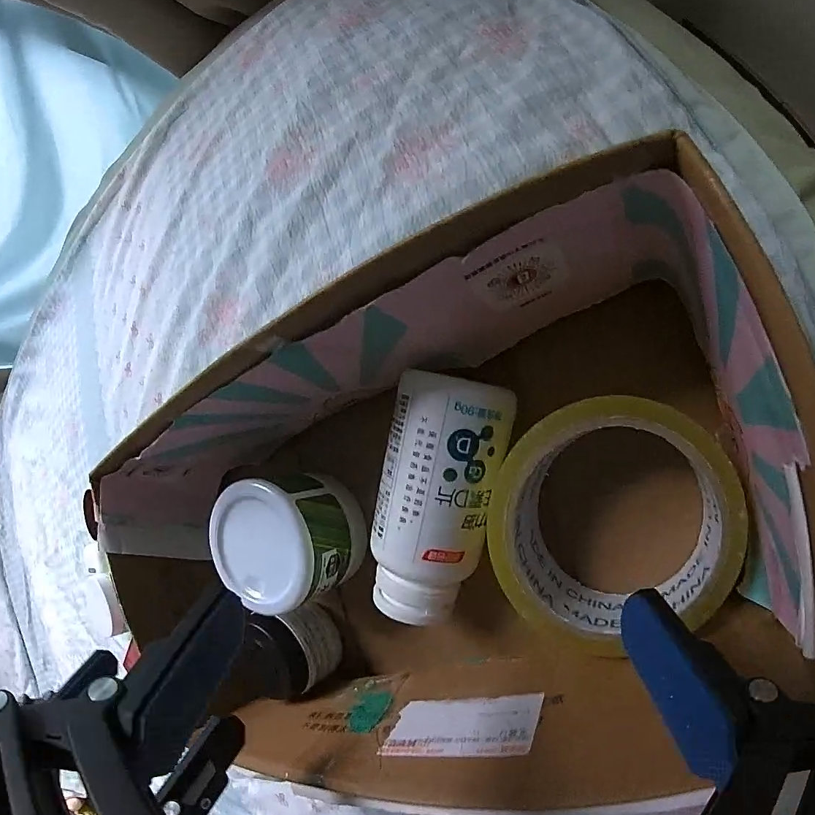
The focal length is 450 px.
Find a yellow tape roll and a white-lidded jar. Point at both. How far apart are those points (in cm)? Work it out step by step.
Yellow tape roll: pixel (619, 522), depth ~ 17.7 cm
White-lidded jar: pixel (276, 544), depth ~ 19.8 cm
Difference across the image ~ 15.3 cm
Depth difference = 19.8 - 17.7 = 2.1 cm
Total distance = sqrt(difference across the image**2 + depth difference**2) = sqrt(15.3**2 + 2.1**2) = 15.4 cm
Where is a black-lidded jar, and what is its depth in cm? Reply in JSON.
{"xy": [312, 639], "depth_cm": 22.8}
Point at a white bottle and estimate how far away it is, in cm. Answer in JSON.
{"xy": [440, 478], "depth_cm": 16.7}
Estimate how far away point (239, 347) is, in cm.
13.6
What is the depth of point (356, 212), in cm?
22.8
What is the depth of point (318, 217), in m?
0.24
